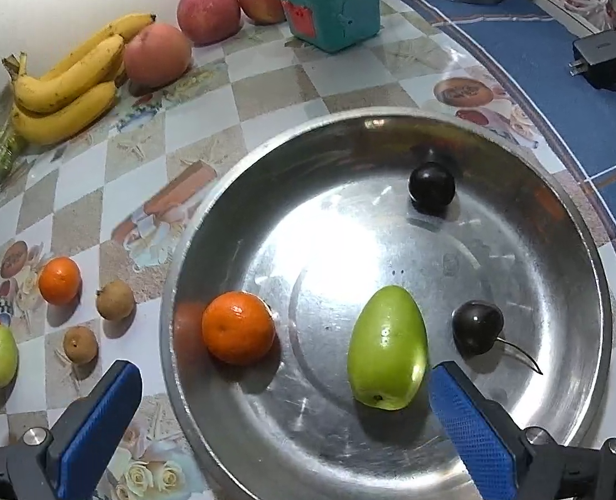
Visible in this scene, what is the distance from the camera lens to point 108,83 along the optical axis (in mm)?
295

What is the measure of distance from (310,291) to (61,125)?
0.336 m

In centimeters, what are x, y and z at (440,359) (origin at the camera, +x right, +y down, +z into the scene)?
(6.9, 5.6, 16.1)

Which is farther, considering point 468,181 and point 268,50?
point 268,50

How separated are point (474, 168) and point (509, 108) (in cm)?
9.4

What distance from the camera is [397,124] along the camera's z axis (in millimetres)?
195

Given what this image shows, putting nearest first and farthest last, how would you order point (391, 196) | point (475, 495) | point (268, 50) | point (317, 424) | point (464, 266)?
point (475, 495) < point (317, 424) < point (464, 266) < point (391, 196) < point (268, 50)

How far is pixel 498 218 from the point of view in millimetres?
185

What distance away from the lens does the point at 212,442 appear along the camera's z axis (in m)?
0.133

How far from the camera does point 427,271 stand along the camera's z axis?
183 millimetres

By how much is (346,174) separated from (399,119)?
4.8cm

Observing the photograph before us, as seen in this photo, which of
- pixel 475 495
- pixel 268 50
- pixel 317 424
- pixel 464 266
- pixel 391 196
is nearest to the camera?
pixel 475 495

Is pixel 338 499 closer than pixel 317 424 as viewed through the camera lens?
Yes

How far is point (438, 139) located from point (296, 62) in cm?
16.5

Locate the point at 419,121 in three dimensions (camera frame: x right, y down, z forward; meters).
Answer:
(0.068, -0.078, 0.190)

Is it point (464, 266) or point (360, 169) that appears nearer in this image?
point (464, 266)

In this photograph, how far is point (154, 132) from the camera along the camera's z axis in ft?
0.894

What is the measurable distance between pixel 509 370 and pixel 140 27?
456 mm

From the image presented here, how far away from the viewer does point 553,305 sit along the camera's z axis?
153 mm

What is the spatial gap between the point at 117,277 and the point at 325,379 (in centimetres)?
16.0

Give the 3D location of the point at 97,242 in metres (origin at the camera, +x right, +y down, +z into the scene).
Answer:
(-0.166, -0.008, 0.233)

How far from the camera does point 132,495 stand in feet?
0.486

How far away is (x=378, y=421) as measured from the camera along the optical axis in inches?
6.03
